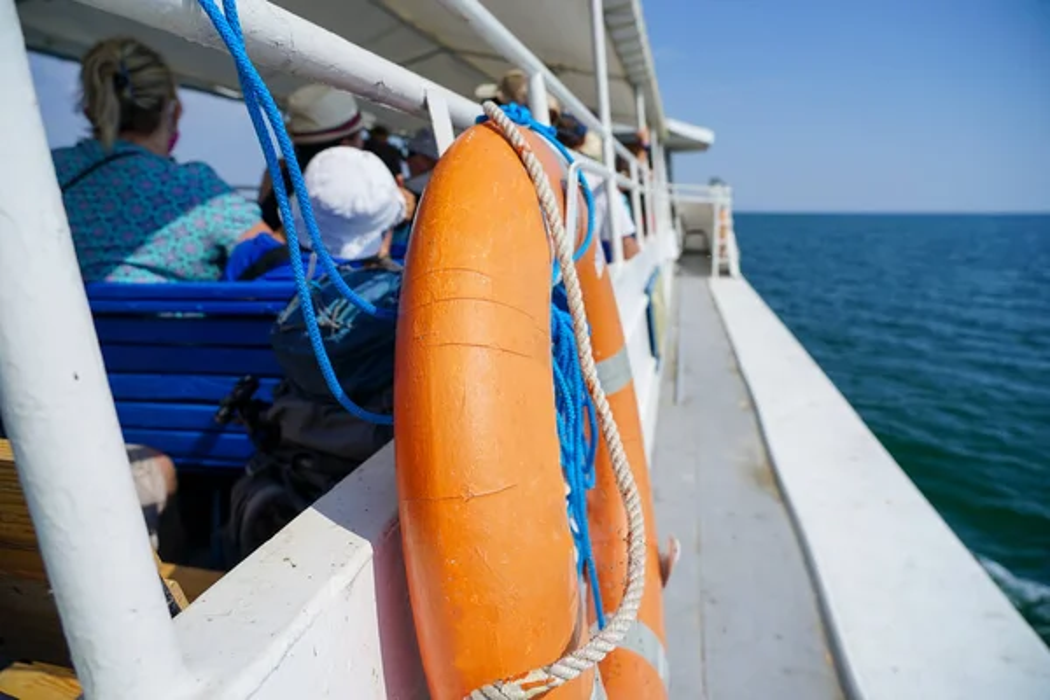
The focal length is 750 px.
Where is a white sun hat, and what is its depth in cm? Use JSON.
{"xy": [350, 202], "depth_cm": 138.1}
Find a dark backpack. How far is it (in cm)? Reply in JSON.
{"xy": [312, 412], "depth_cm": 146.8}
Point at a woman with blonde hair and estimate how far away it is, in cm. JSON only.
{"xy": [144, 179], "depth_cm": 179.9}
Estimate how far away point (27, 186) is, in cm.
57.2
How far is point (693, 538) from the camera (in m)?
2.210
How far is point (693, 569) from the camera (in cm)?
204.7
